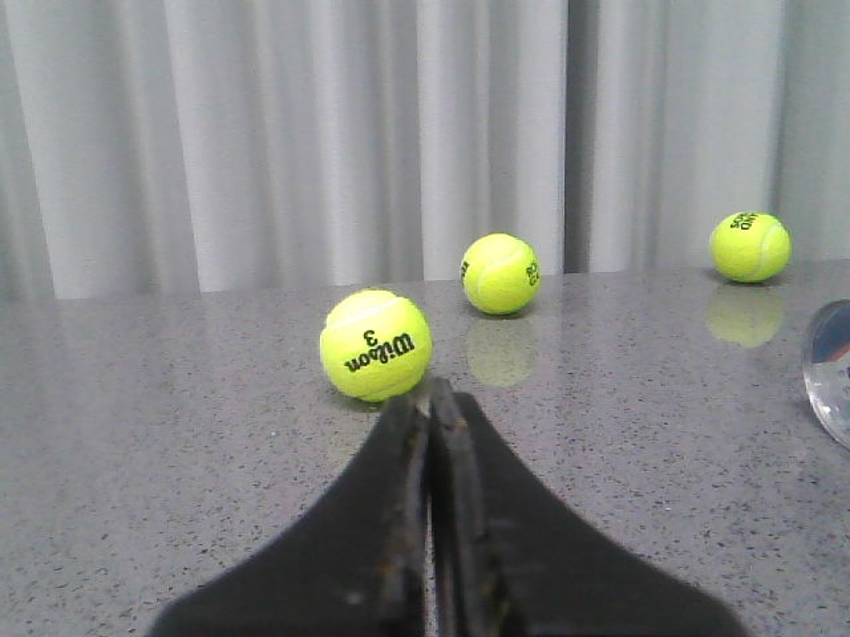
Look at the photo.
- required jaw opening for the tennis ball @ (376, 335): 6.6 centimeters.
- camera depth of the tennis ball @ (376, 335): 37.4 centimeters.
